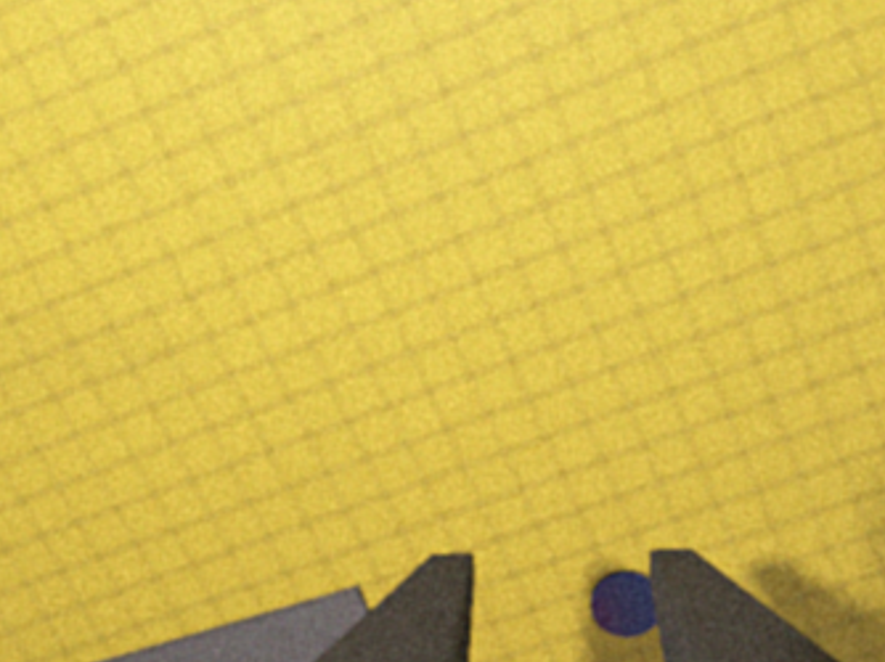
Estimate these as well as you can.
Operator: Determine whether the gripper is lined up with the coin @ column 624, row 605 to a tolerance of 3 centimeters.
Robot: No.
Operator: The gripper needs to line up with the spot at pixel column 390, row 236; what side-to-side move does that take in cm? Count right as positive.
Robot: -3.6
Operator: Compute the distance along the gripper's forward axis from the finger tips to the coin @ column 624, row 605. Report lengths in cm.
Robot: 7.5
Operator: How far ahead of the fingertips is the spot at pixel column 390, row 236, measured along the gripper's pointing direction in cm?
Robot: 7.9
